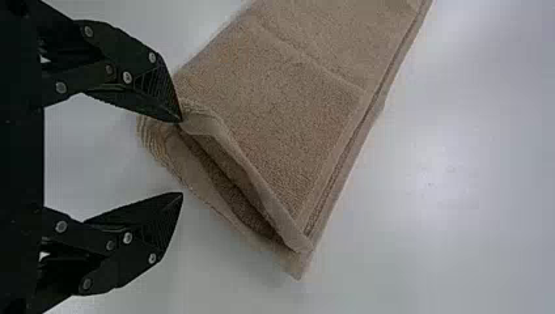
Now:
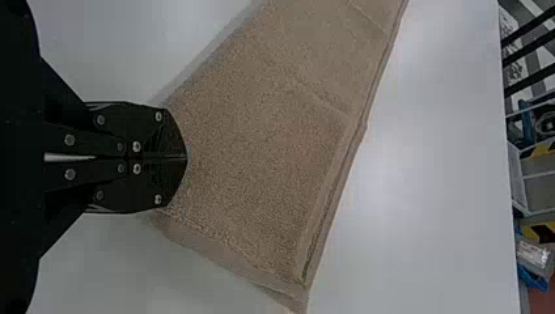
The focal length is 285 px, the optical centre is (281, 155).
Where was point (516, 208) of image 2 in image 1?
out of view
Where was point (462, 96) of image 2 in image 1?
[506, 77]
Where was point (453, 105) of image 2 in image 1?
[493, 89]
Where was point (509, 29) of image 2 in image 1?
out of view
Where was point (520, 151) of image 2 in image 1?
out of view
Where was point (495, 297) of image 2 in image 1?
out of view
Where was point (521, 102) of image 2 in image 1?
out of view
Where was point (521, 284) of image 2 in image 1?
out of view
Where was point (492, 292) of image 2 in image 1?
out of view
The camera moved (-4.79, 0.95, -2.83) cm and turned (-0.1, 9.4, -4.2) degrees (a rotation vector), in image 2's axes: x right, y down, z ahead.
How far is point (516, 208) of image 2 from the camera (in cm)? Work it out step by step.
Match in image 1: out of view, so can't triangulate
Estimated depth ~ 187.3 cm
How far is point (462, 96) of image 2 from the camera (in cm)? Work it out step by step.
Match in image 1: (506, 77)
Lens distortion: small
Corrected for the turn = (506, 77) rotated by (0.1, -9.4, 4.2) degrees = (443, 98)
Disparity in x = 443 - 462 = -19 px
Pixels from centre = 443 - 281 = 162 px
Depth = (focal length * move right - pixels from centre * move ahead) / disparity = (285 * (-4.79) - 162 * (-2.83)) / (-19) = (-1365.15 - (-458.46)) / (-19) = -906.69 / (-19) = 47.7 cm
